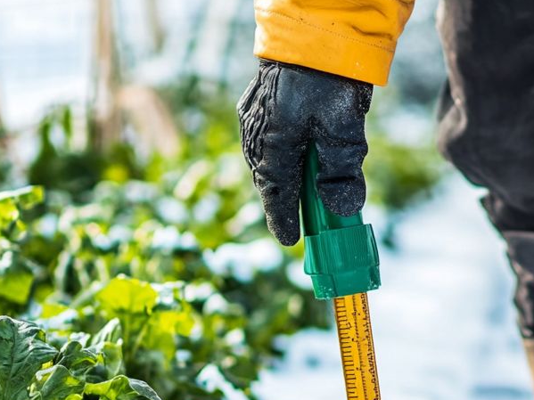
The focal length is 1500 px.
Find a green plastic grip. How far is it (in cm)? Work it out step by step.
Location: (335, 244)
Endpoints: (308, 151), (355, 293)
Size in pixels = sqrt((355 - 308)^2 + (293 - 151)^2) = 150 px
Actual size ≈ 12.6 cm
Depth = focal length * actual size / size in pixels = 1500 * 12.6 / 150 = 126.0 cm
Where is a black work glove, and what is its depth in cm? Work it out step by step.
Location: (291, 134)
Endpoints: (298, 240), (299, 68)
Size in pixels = sqrt((299 - 298)^2 + (240 - 68)^2) = 172 px
Actual size ≈ 14.2 cm
Depth = focal length * actual size / size in pixels = 1500 * 14.2 / 172 = 123.8 cm
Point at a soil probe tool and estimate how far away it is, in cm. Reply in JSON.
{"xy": [350, 285], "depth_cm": 126.4}
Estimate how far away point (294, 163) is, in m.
1.253
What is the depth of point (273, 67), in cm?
124.8
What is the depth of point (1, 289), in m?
1.627
